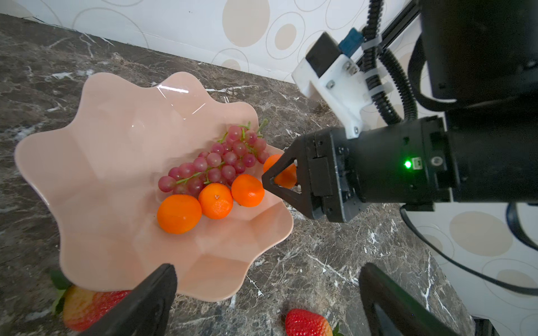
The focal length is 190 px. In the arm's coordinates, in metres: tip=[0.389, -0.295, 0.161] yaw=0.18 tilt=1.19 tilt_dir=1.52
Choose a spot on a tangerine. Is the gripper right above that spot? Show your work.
Tangerine: pixel (180, 209)
Spot straight below the gripper: (213, 295)
Gap right in the image ≈ -0.039 m
Gap up in the image ≈ 0.072 m
Image right, in the arm's axes = (cos(yaw), sin(yaw)) = (cos(0.18), sin(0.18)) = (0.984, 0.179)
Image up, in the arm's axes = (-sin(yaw), cos(yaw)) = (-0.179, 0.984)
Move = gap right · image right + gap up · image up = -0.039 · (0.984, 0.179) + 0.072 · (-0.179, 0.984) = (-0.051, 0.064) m
New position = tip + move = (0.389, -0.295) + (-0.051, 0.064) = (0.338, -0.231) m
Distance to move = √((-0.051)² + 0.064²) = 0.082 m
Lined up (within 0.02 m)? 0.082 ≥ 0.02, so no
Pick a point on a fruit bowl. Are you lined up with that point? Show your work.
Fruit bowl: pixel (94, 166)
Spot straight below the gripper: (213, 295)
Gap right in the image ≈ -0.124 m
Gap up in the image ≈ 0.098 m
Image right, in the arm's axes = (cos(yaw), sin(yaw)) = (cos(0.18), sin(0.18)) = (0.984, 0.179)
Image up, in the arm's axes = (-sin(yaw), cos(yaw)) = (-0.179, 0.984)
Move = gap right · image right + gap up · image up = -0.124 · (0.984, 0.179) + 0.098 · (-0.179, 0.984) = (-0.140, 0.074) m
New position = tip + move = (0.389, -0.295) + (-0.140, 0.074) = (0.249, -0.221) m
Distance to move = √((-0.140)² + 0.074²) = 0.158 m
Lined up (within 0.02 m)? 0.158 ≥ 0.02, so no
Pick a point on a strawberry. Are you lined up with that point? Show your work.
Strawberry: pixel (87, 305)
Spot straight below the gripper: (213, 295)
Gap right in the image ≈ -0.083 m
Gap up in the image ≈ -0.005 m
Image right, in the arm's axes = (cos(yaw), sin(yaw)) = (cos(0.18), sin(0.18)) = (0.984, 0.179)
Image up, in the arm's axes = (-sin(yaw), cos(yaw)) = (-0.179, 0.984)
Move = gap right · image right + gap up · image up = -0.083 · (0.984, 0.179) + (-0.005) · (-0.179, 0.984) = (-0.081, -0.020) m
New position = tip + move = (0.389, -0.295) + (-0.081, -0.020) = (0.308, -0.315) m
Distance to move = √((-0.081)² + (-0.020)²) = 0.083 m
Lined up (within 0.02 m)? 0.083 ≥ 0.02, so no
